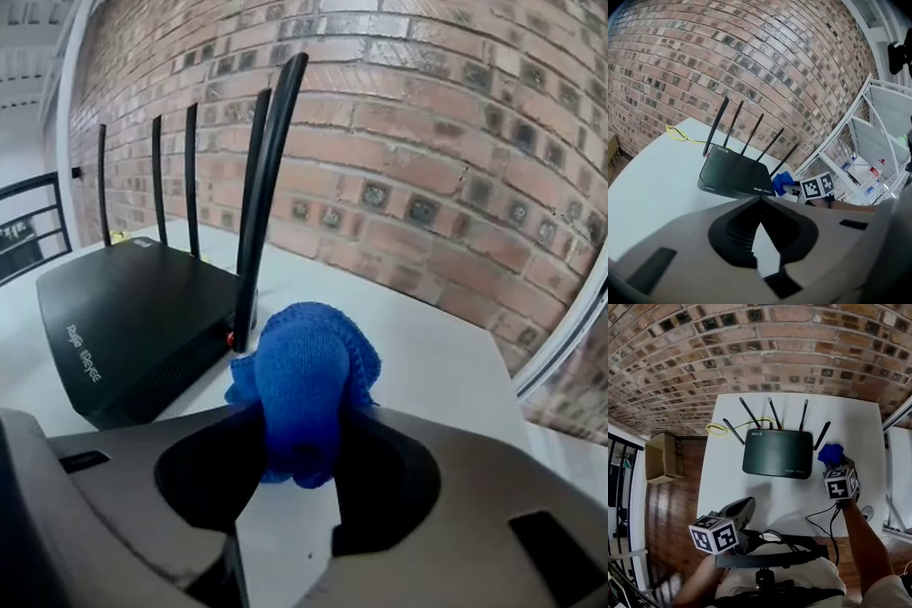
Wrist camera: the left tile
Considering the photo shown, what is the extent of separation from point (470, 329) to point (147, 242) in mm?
566

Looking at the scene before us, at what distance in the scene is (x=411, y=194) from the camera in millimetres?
275

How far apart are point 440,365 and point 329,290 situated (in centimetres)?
19.5

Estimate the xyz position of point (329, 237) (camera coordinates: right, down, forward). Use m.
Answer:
(0.050, -0.128, 0.369)

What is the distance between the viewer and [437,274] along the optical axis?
31.4 cm

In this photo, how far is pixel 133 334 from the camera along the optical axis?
0.392ft

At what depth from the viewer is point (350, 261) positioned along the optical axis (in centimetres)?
37.4

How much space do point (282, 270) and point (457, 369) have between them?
0.315 m

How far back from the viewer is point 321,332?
98 millimetres

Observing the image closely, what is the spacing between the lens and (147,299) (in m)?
0.153

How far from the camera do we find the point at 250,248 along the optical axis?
0.115m

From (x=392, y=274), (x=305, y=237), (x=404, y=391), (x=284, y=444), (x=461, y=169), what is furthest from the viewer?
(x=305, y=237)

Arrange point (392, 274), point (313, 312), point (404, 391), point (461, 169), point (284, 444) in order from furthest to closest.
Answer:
1. point (392, 274)
2. point (461, 169)
3. point (404, 391)
4. point (313, 312)
5. point (284, 444)

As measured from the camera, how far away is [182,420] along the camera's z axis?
6.2cm

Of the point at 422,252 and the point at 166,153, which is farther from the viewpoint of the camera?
the point at 166,153

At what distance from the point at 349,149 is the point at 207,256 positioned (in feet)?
1.042

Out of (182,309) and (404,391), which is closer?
(182,309)

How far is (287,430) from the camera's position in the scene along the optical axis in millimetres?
77

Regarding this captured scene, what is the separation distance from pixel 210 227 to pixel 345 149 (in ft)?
1.256

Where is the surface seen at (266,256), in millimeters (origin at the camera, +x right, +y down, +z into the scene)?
(-75, -97, 388)

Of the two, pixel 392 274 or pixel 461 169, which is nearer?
pixel 461 169

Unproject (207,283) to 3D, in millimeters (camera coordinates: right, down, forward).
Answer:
(-98, -21, 189)

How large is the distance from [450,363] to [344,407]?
226mm
